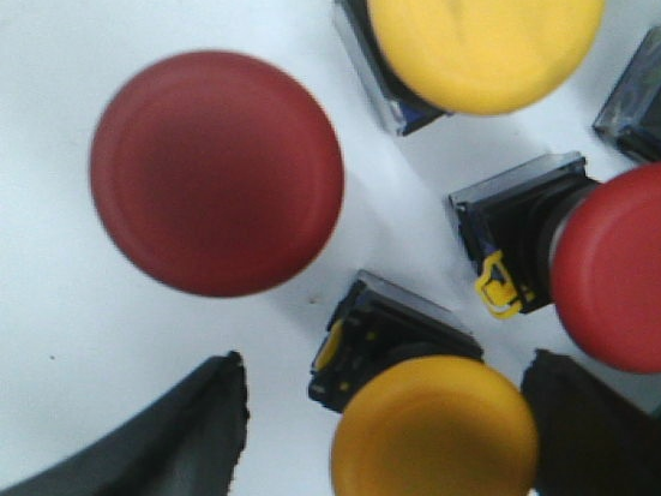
[request] the red button at (x=217, y=171), width
Use a full sentence.
[reply] The width of the red button at (x=217, y=171) is 3.7cm.
[request] what is distance of the red button at (x=217, y=171) to the camera
Use a full sentence.
[reply] Measured from the camera, the red button at (x=217, y=171) is 8.9cm away.
[request] Camera distance of the yellow button at (x=436, y=453)? Use a full sentence.
[reply] Looking through the camera, the yellow button at (x=436, y=453) is about 10.3cm away.
